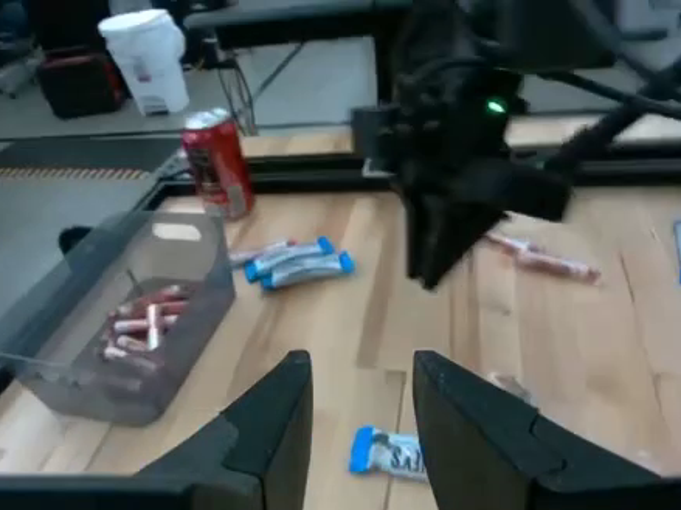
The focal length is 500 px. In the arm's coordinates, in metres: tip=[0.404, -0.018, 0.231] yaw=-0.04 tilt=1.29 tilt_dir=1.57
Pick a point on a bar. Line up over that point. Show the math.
Bar: at (391, 454)
Spot straight below the gripper: below the image
Offset right in the image ≈ 0.011 m
Offset up in the image ≈ 0.127 m
Image right, in the arm's axes = (cos(yaw), sin(yaw)) = (cos(-0.04), sin(-0.04)) = (0.999, -0.040)
Image up, in the arm's axes = (-sin(yaw), cos(yaw)) = (0.040, 0.999)
Move = offset right · image right + offset up · image up = 0.011 · (0.999, -0.040) + 0.127 · (0.040, 0.999) = (0.016, 0.126) m
Goal = tip + move = (0.404, -0.018) + (0.016, 0.126) = (0.420, 0.108) m
Distance to move = √(0.016² + 0.126²) = 0.127 m
Lined up before the move (within 0.02 m)? 0.127 ≥ 0.02, so no
